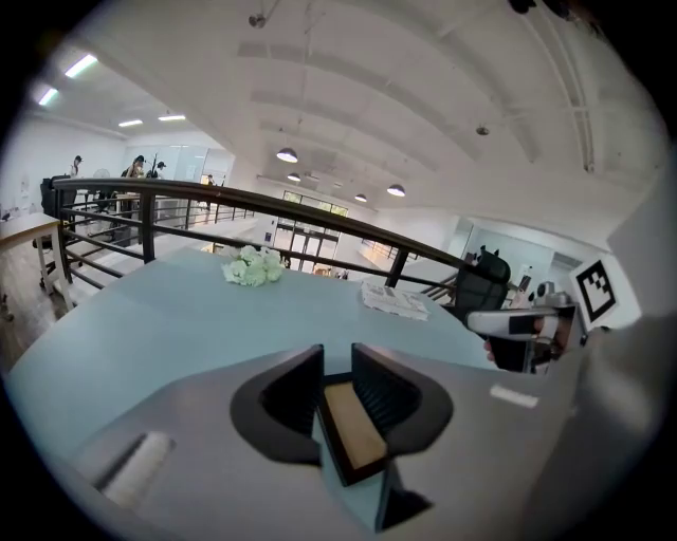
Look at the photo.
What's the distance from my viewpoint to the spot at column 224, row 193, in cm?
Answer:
It's 54.3 cm away.
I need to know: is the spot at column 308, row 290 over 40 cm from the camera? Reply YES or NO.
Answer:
YES
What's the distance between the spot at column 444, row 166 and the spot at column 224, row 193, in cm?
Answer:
The distance is about 555.7 cm.
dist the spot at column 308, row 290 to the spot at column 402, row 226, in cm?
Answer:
I'd say 600.5 cm.
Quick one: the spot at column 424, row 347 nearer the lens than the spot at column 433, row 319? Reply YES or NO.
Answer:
YES
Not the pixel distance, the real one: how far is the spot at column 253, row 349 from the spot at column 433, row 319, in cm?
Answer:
Roughly 61.0 cm in a straight line.
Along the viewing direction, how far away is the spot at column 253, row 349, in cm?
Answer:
It's roughly 23.3 cm from the lens.
